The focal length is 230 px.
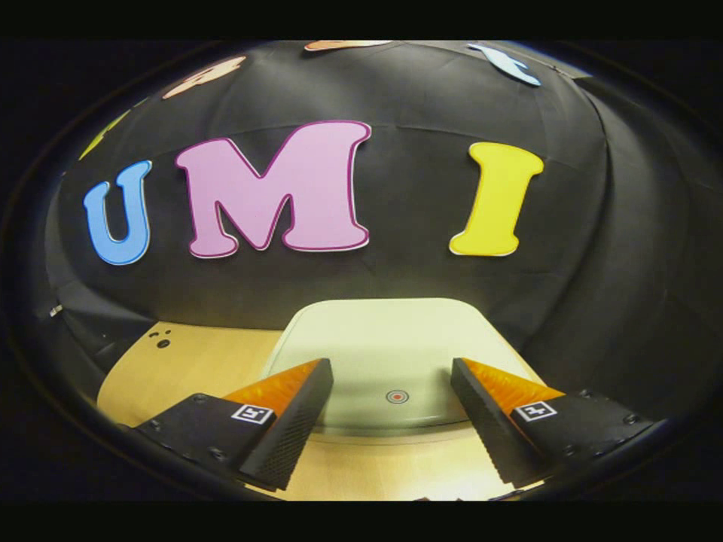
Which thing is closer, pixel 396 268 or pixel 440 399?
pixel 440 399

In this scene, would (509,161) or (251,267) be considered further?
(251,267)

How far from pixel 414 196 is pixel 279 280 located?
1.086 ft

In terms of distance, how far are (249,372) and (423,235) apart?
0.539 metres

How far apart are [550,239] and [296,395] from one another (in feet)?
1.974

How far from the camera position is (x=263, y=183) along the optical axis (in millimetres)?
340

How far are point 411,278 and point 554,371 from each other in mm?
680

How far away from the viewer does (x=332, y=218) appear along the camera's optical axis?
0.390 metres

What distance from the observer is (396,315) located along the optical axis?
245 mm

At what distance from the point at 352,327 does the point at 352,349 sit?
1.52 inches

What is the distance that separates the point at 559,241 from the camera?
401 millimetres

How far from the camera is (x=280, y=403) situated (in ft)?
0.276

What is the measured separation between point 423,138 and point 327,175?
175 millimetres

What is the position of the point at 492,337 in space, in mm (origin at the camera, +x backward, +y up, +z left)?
(-191, -74, -130)

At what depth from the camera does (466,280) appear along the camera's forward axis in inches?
18.78

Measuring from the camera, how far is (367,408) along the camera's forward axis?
0.126 metres

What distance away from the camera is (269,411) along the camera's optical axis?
0.070 meters

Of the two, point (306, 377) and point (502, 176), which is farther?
point (502, 176)

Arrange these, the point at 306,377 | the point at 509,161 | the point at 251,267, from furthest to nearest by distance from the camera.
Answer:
the point at 251,267
the point at 509,161
the point at 306,377

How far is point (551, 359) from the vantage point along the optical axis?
51.9 centimetres

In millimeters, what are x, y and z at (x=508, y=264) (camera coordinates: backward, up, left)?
(-450, 24, -340)

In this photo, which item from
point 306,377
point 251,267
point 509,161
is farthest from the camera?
point 251,267

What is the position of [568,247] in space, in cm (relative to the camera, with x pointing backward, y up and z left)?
(-40.8, 9.2, -54.7)
